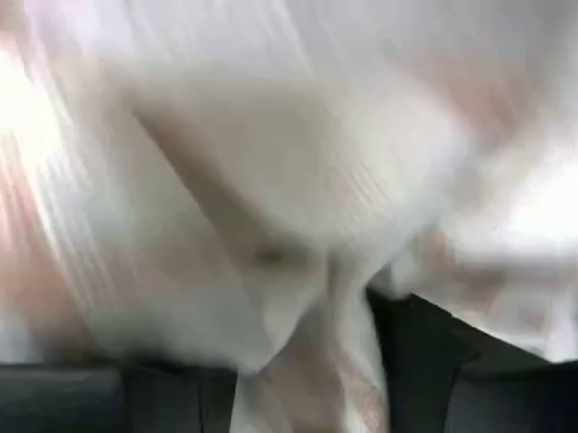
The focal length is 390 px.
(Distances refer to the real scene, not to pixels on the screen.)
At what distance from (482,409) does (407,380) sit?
2.1 centimetres

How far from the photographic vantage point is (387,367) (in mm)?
81

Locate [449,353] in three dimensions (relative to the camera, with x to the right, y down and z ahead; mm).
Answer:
(25, 22, 63)

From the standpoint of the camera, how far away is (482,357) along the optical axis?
0.200 feet

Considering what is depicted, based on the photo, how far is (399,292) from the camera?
87 mm

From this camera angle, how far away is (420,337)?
69 mm

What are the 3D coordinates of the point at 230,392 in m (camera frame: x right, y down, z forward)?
(-0.013, 0.037, 0.081)

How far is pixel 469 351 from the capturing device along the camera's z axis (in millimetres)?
63

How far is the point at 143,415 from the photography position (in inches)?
1.49

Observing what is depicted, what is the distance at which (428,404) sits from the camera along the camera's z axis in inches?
2.63

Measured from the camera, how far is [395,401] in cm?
7.9

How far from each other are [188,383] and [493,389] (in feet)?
0.133

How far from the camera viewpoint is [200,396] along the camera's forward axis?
6.0cm

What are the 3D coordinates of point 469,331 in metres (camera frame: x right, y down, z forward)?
(0.031, 0.020, 0.070)
